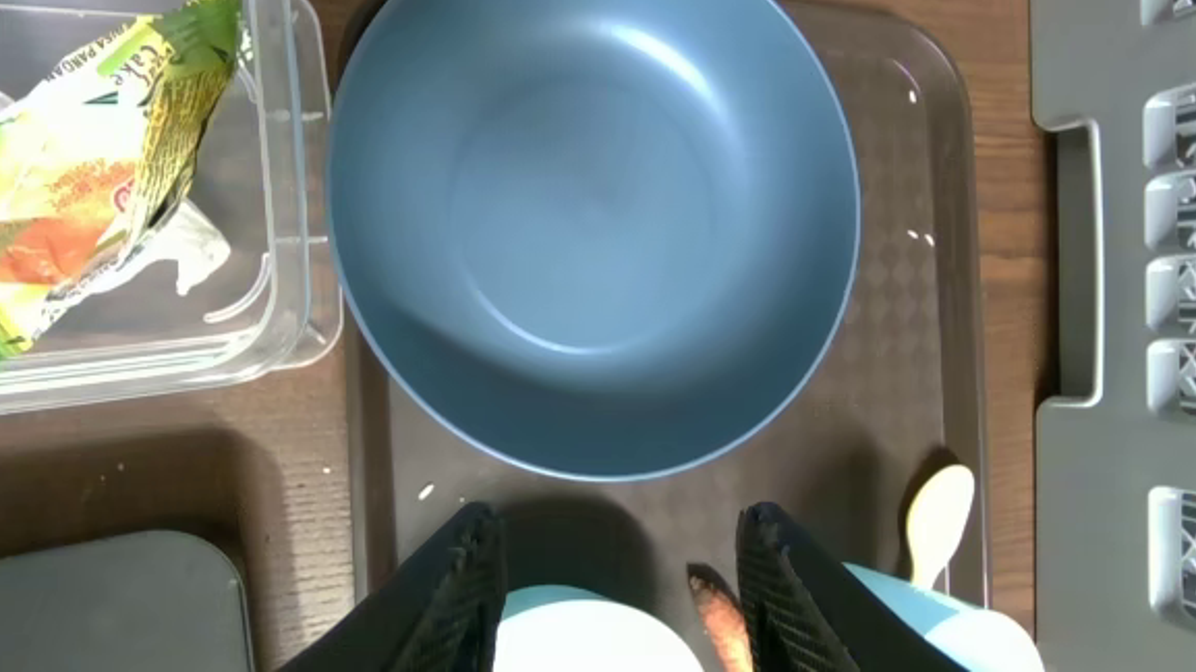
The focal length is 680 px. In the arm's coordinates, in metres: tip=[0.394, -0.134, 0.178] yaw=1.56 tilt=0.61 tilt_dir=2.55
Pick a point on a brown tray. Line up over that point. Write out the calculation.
Brown tray: at (890, 403)
Spot straight below the gripper: (464, 418)
Offset right in the picture ≈ 0.219 m
Offset up in the picture ≈ -0.006 m, after correcting for the viewing angle (in raw pixels, the point is above the landing spot)
Picture right, in the arm's axes = (cos(yaw), sin(yaw)) = (cos(1.56), sin(1.56)) = (0.011, 1.000)
Picture up, in the arm's axes = (-sin(yaw), cos(yaw)) = (-1.000, 0.011)
Move = offset right * picture right + offset up * picture up = 0.219 * (0.011, 1.000) + (-0.006) * (-1.000, 0.011) = (0.008, 0.219) m
Target = tip + move = (0.394, -0.134) + (0.008, 0.219) = (0.402, 0.085) m
Distance to move = sqrt(0.008^2 + 0.219^2) = 0.219 m
Lined up to begin with (within 0.02 m)? 0.219 >= 0.02, so no
